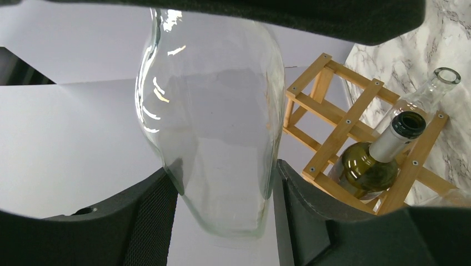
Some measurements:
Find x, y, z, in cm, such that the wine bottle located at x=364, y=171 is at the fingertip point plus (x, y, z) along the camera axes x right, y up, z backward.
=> (17.4, -2.8, -16.6)
